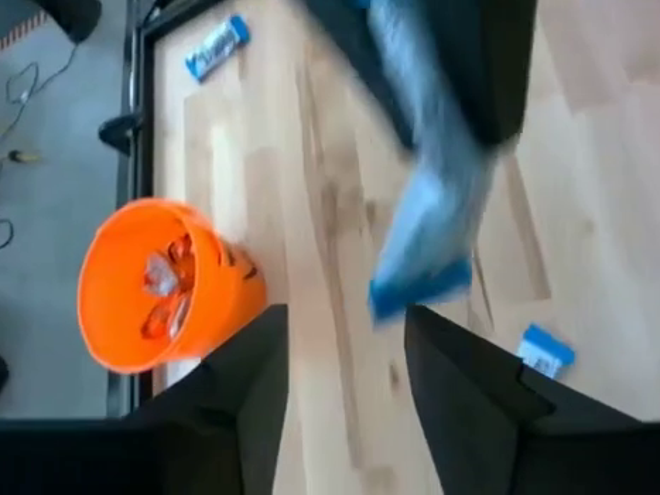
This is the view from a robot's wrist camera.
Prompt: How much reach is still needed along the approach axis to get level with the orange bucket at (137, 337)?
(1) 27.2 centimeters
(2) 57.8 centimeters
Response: (1) 27.2 centimeters

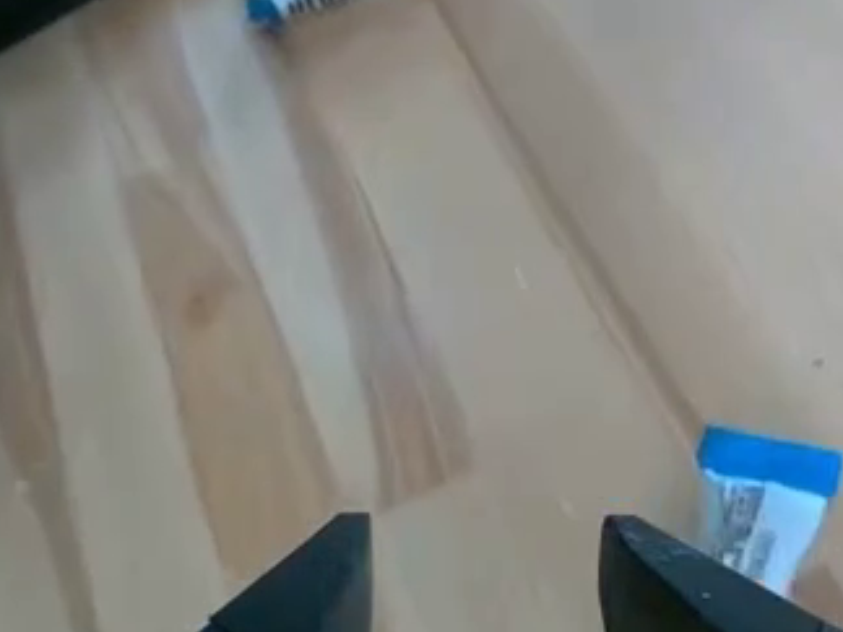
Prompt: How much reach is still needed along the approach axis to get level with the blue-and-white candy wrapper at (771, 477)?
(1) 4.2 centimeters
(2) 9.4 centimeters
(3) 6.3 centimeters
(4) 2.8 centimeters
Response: (2) 9.4 centimeters

